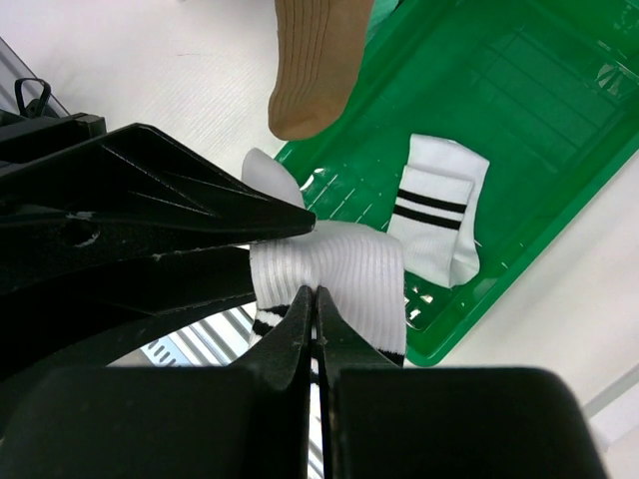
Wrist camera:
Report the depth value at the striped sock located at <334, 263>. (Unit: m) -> 0.152 m
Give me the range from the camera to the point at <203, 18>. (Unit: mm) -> 460 mm
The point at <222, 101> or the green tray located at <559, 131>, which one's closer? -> The green tray located at <559, 131>
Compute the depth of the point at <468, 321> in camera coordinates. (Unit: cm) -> 35.5 cm
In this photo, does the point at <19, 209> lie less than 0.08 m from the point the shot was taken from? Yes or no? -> No
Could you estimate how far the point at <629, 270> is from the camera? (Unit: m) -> 0.390 m
